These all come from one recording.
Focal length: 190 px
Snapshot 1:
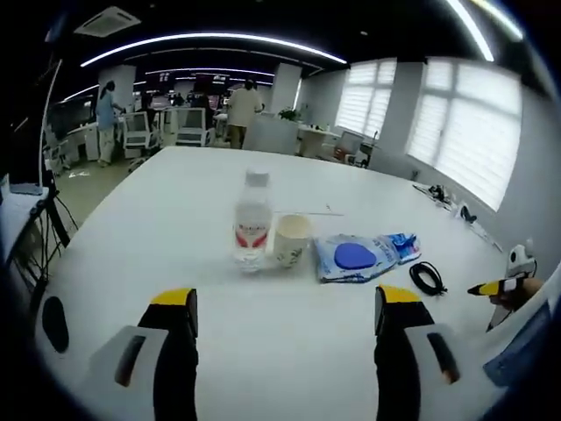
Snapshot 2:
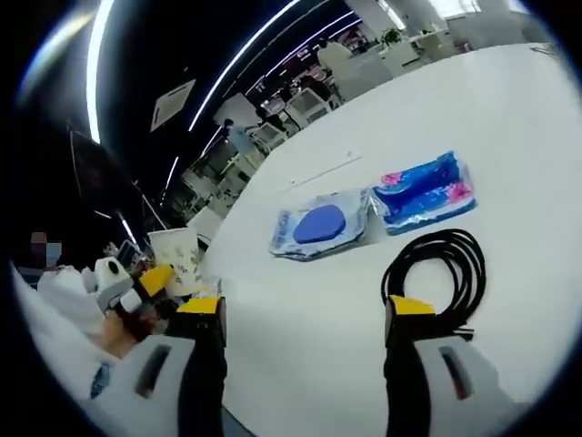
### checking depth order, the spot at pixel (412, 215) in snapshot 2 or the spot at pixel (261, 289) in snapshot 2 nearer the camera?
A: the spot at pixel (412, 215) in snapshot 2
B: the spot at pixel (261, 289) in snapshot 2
A

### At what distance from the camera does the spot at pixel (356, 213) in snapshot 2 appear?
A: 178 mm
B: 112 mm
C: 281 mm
C

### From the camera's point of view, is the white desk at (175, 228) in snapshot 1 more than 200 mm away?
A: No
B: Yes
B

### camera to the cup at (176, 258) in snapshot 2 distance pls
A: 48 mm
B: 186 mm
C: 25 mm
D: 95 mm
B

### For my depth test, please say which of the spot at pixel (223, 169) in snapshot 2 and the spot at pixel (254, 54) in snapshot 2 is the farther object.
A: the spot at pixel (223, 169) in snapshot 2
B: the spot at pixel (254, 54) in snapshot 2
A

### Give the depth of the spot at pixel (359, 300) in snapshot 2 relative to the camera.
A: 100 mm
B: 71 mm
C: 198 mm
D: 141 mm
C

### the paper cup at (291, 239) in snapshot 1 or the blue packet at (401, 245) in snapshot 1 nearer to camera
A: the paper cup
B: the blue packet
A

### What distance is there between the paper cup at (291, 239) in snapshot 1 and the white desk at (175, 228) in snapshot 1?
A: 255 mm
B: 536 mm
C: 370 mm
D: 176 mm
A

